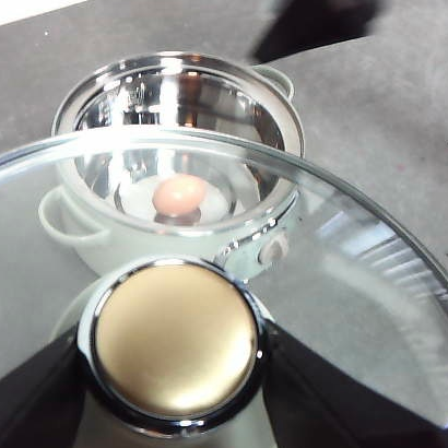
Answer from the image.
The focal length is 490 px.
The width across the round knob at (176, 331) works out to 3 cm.
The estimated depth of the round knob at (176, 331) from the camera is 11 cm.
